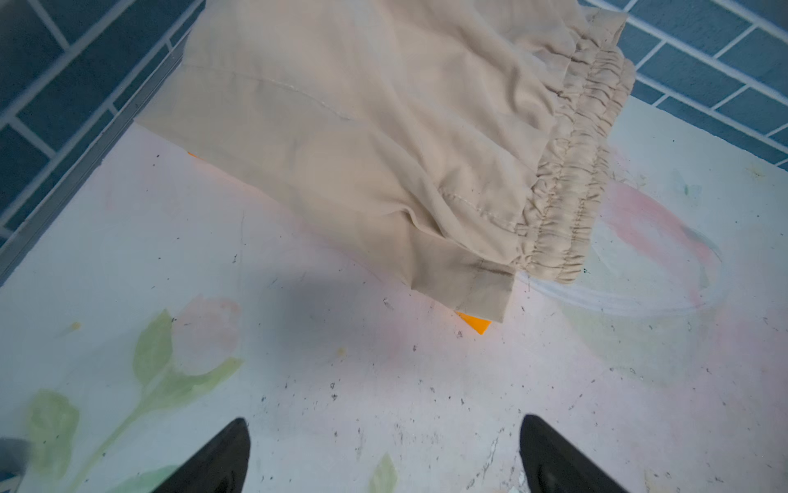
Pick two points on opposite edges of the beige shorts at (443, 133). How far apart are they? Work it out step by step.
Physical size: about 26.7 cm
Edges: (183, 55), (606, 182)
Size in pixels = sqrt((606 - 183)^2 + (182 - 55)^2) = 442 px
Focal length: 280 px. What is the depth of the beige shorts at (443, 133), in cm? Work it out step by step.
Depth = focal length * physical size / size in pixels = 280 * 26.7 / 442 = 16.9 cm
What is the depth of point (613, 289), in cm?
25.8
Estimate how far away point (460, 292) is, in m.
0.196
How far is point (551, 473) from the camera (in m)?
0.076
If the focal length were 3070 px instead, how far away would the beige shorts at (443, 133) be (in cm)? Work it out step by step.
Depth = focal length * physical size / size in pixels = 3070 * 26.7 / 442 = 185.5 cm
